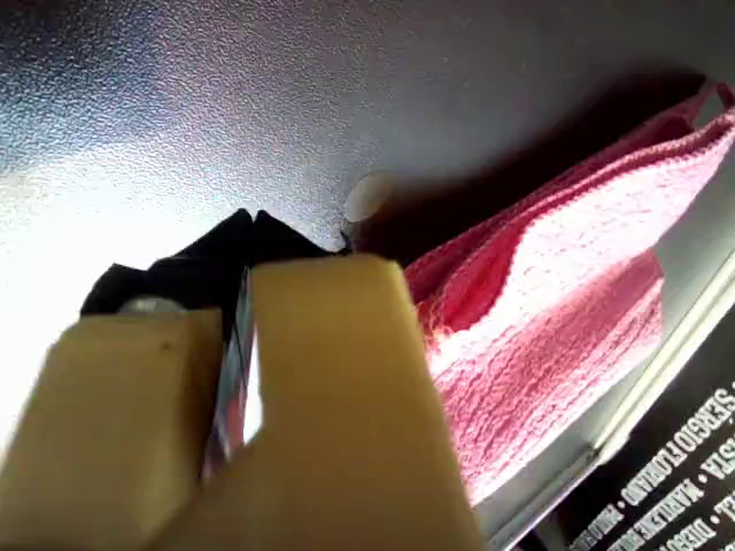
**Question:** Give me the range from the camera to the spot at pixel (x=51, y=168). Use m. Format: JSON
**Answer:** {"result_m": 0.103}

